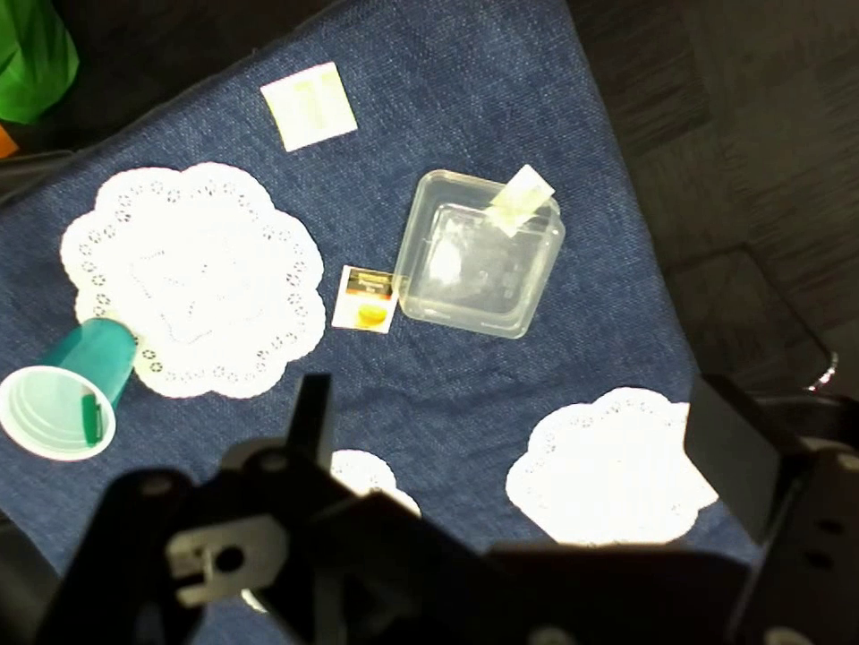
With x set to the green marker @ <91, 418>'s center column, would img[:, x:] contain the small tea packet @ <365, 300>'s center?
yes
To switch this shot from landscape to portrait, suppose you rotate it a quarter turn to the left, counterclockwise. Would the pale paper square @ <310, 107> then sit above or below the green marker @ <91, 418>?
above
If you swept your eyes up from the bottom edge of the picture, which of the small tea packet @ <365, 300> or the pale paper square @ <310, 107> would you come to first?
the small tea packet
